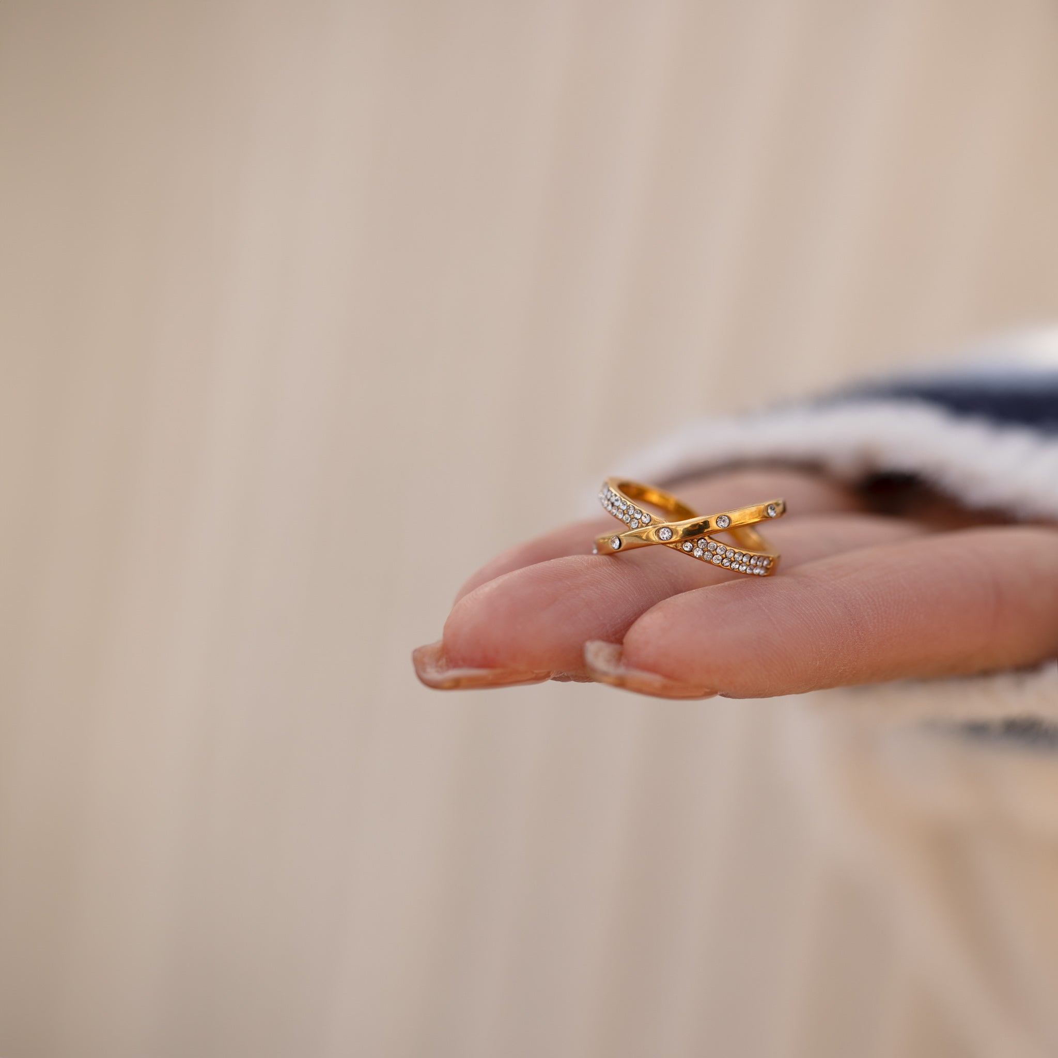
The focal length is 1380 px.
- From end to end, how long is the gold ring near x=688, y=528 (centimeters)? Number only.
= 2.0
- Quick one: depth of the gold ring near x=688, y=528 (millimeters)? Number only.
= 150
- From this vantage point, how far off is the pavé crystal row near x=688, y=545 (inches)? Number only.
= 6.0
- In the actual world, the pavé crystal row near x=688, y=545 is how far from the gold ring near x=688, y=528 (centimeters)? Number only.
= 0.3
